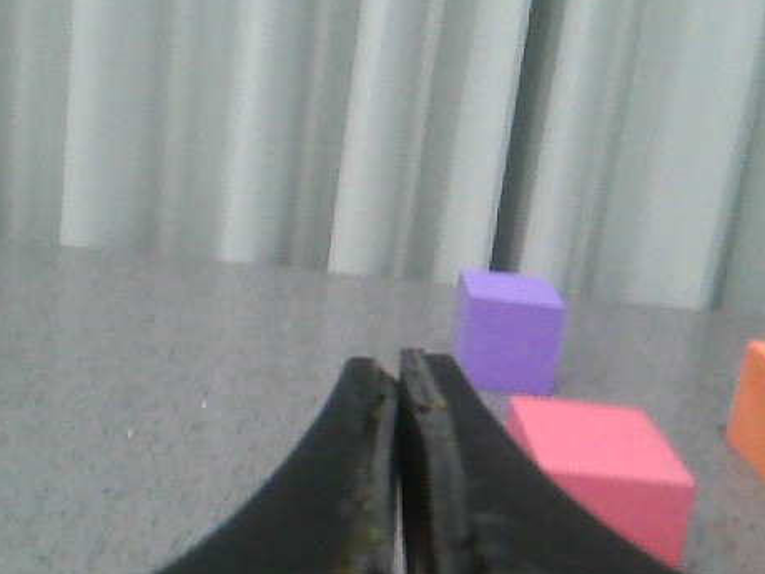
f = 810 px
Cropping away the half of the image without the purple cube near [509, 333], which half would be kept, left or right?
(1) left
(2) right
2
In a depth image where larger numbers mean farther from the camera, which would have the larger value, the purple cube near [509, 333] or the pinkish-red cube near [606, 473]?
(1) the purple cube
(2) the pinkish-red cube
1
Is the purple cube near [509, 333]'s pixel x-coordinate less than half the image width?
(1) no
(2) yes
1
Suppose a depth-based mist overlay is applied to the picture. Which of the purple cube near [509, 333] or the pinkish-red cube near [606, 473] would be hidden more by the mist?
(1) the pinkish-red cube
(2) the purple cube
2
